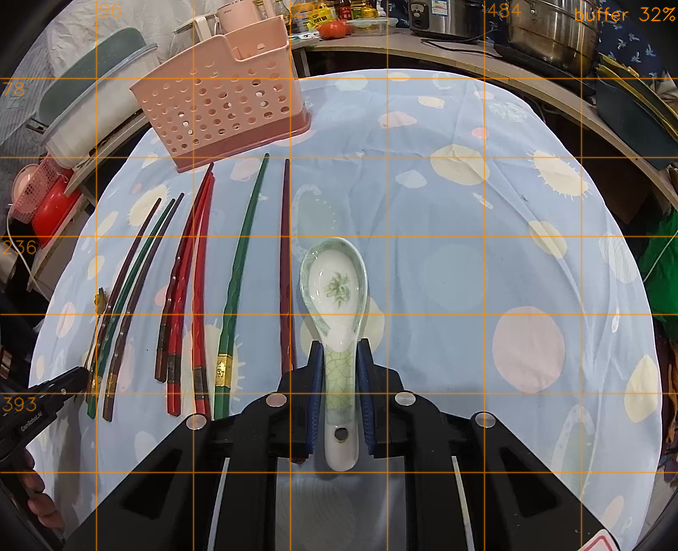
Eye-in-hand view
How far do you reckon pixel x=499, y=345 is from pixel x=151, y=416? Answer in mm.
218

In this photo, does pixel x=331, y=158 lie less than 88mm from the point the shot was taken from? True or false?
false

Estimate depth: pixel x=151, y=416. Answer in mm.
126

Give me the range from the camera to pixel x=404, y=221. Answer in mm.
166

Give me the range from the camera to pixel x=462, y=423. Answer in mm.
66

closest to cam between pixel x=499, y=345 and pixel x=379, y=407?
pixel x=379, y=407

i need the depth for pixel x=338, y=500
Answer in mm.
93

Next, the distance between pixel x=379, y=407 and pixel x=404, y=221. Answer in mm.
125

